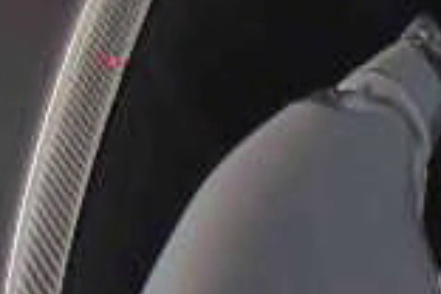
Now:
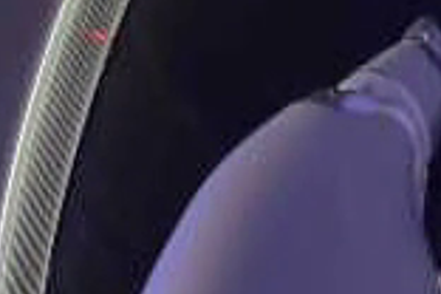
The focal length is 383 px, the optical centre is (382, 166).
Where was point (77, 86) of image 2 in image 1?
[90, 111]
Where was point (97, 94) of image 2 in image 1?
[109, 120]
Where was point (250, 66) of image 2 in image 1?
[263, 94]
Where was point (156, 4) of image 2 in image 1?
[169, 30]
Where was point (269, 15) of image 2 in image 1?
[283, 42]
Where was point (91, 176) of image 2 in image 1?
[104, 202]
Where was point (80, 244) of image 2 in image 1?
[92, 269]
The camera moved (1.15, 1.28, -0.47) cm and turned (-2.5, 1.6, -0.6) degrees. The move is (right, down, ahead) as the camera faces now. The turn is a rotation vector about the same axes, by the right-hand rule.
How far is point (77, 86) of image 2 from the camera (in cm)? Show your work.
Same point in image 1: (90, 111)
Lens distortion: too large to triangulate
Estimated depth ≈ 115.8 cm
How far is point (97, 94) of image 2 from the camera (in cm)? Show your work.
Same point in image 1: (109, 120)
Lens distortion: too large to triangulate
Estimated depth ≈ 120.2 cm
